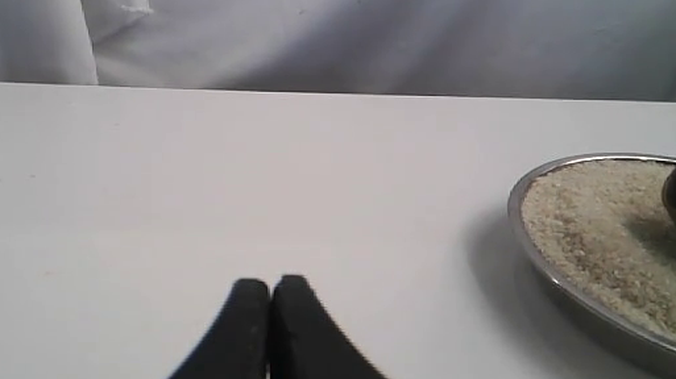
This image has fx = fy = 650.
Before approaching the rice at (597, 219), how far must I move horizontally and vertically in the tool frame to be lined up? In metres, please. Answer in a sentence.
To line the gripper up with the rice at (597, 219) in its own frame, it should move 0.221 m right and 0.109 m down.
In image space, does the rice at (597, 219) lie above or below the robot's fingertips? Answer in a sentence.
The rice at (597, 219) appears above the robot's fingertips in the photo.
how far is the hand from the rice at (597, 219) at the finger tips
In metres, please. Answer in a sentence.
Right now, the rice at (597, 219) is 0.388 m from the gripper tips.
